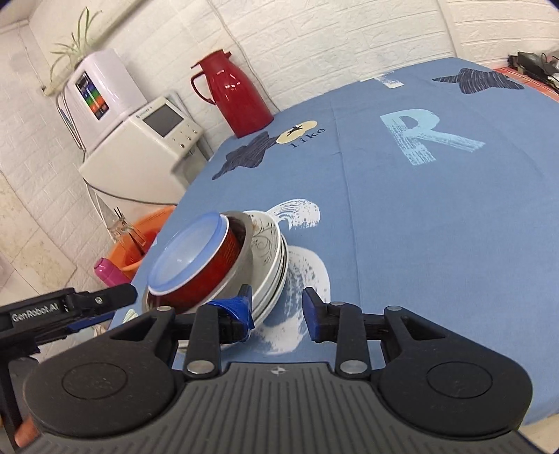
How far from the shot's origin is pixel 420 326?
0.074m

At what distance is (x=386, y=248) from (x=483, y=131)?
0.251m

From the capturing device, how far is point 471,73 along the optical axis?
420 millimetres

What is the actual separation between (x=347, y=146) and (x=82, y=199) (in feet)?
3.478

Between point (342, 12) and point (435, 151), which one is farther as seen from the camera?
point (342, 12)

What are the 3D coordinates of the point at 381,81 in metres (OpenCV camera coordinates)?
(0.291, -0.414, 0.616)

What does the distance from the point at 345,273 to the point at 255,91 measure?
0.701 metres

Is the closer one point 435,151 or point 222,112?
point 435,151

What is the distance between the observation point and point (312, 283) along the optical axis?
0.250 m

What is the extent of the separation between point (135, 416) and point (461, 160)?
36.0 cm

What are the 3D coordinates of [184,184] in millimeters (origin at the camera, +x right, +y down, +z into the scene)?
(-316, -144, 831)

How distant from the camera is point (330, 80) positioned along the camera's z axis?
2.430ft

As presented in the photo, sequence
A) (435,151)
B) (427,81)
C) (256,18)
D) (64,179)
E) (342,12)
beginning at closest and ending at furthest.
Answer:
(435,151) < (427,81) < (342,12) < (256,18) < (64,179)

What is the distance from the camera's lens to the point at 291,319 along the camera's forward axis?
0.230 m

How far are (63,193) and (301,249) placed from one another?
3.461 ft

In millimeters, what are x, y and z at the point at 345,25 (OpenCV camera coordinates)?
(204, -622, 603)

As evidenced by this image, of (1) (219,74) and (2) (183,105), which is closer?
(1) (219,74)

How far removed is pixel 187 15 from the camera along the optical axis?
616mm

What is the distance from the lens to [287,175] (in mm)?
440

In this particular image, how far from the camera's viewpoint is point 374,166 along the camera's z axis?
1.114 feet

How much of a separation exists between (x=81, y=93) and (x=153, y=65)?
0.942 feet

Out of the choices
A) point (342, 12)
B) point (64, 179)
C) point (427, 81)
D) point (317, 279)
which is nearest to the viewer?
point (317, 279)

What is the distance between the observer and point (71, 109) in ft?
2.107
